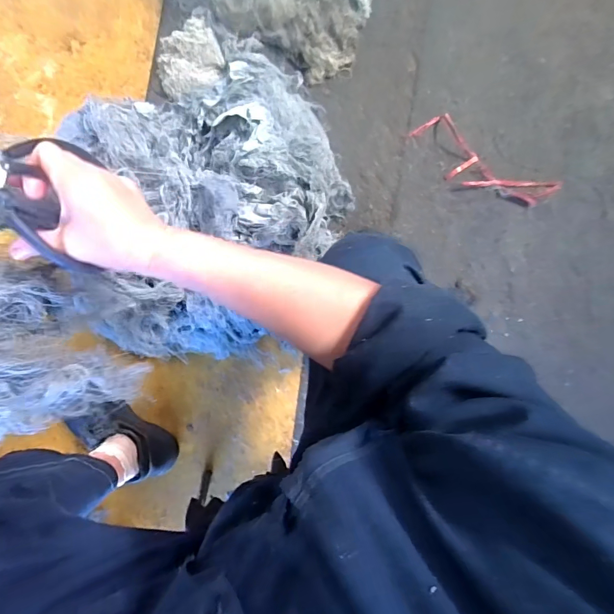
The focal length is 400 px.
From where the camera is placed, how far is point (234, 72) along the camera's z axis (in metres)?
0.80

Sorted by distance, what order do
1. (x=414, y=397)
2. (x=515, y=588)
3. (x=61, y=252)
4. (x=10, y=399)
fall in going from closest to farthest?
(x=515, y=588) < (x=414, y=397) < (x=61, y=252) < (x=10, y=399)

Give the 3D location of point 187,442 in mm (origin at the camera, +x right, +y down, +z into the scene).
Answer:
(-247, 282, 834)

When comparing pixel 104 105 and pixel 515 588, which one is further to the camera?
pixel 104 105

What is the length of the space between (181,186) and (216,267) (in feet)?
1.05

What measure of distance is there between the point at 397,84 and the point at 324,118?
19.5 cm

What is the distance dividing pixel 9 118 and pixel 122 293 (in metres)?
0.64

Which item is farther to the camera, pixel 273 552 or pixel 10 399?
pixel 10 399

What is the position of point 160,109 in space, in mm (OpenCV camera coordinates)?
(-309, -417, 853)

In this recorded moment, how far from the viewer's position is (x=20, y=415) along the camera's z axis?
379 millimetres

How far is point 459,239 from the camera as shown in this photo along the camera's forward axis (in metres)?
0.90

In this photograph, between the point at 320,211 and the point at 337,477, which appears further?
the point at 320,211

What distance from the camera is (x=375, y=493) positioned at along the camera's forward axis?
0.24 m

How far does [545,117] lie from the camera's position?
0.95 m

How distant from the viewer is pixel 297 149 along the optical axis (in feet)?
2.30

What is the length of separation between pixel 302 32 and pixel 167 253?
30.56 inches

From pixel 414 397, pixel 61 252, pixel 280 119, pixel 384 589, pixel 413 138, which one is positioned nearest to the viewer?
pixel 384 589

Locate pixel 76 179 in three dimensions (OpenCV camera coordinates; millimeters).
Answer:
(-183, -101, 322)

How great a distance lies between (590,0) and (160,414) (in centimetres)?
139.5

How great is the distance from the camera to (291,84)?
32.89 inches

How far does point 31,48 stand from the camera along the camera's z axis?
2.913 ft

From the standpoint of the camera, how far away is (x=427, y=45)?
3.056 ft

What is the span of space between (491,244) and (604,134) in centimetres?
45.7
